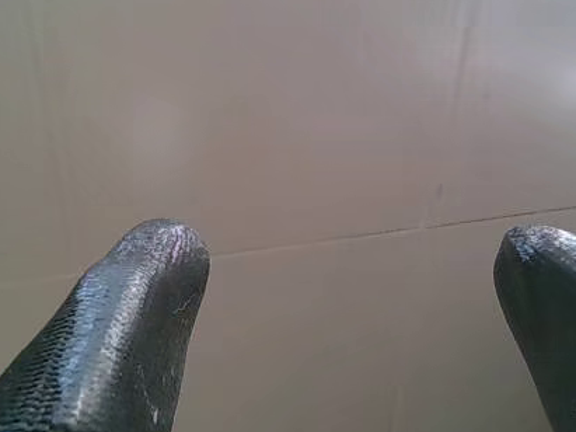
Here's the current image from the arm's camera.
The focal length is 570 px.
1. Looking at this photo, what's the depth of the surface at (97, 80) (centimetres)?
24.8
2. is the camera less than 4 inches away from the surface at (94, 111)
No
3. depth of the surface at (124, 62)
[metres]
0.246
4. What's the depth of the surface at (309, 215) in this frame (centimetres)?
31.5
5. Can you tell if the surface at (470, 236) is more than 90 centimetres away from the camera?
No
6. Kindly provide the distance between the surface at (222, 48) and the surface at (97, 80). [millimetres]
56
